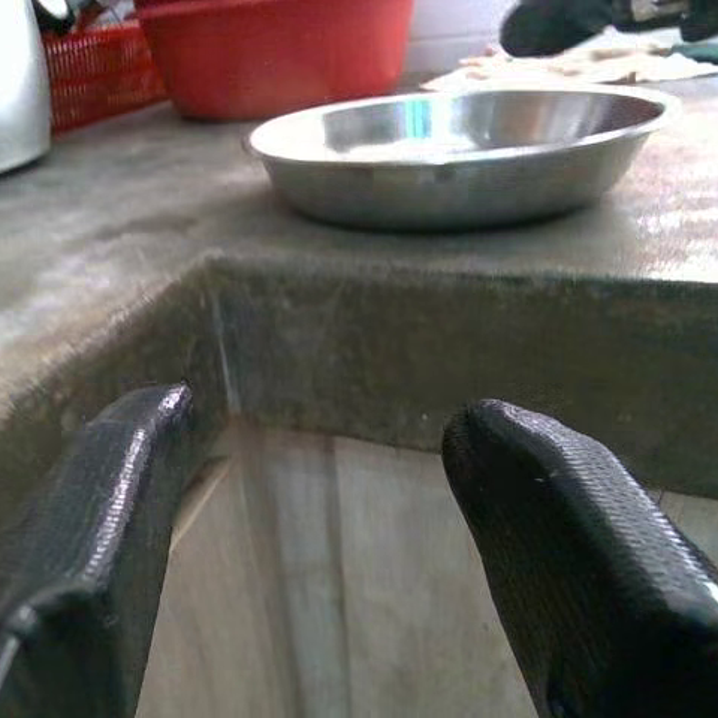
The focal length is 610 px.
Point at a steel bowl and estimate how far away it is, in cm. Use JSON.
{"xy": [471, 138], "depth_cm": 31.0}
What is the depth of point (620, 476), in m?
0.069
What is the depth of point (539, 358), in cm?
19.7
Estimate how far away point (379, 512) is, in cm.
29.0
